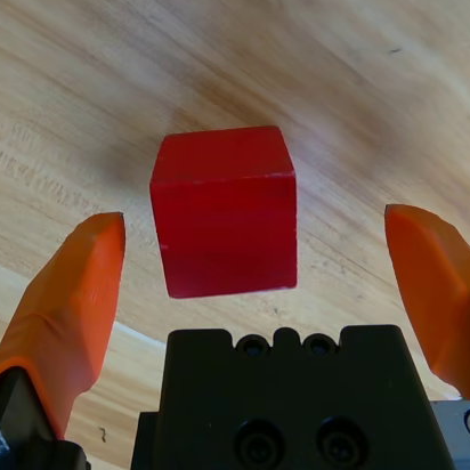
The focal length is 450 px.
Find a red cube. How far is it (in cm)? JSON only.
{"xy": [224, 208], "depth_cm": 12.3}
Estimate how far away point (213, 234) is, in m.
0.127
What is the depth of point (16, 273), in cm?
18.2
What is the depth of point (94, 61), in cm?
14.4
